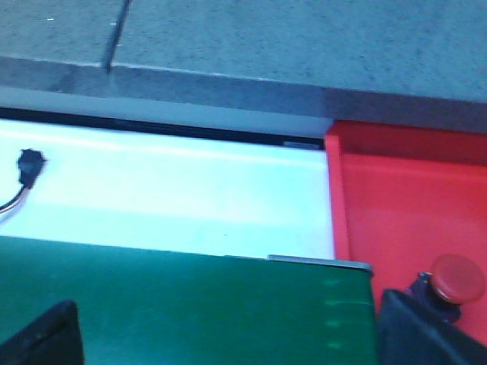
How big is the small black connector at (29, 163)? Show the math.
Actual span: about 3.5 cm
Edge pixels: (21, 183), (35, 151)
Apparent span = sqrt((35 - 21)^2 + (183 - 151)^2) = 35 px
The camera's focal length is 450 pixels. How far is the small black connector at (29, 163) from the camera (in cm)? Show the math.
Depth = focal length * actual span / apparent span = 450 * 3.5 / 35 = 45.0 cm
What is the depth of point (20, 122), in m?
0.486
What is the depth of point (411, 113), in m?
0.420
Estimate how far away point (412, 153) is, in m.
0.471
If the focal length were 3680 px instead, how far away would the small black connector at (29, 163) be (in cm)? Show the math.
Depth = focal length * actual span / apparent span = 3680 * 3.5 / 35 = 368.0 cm
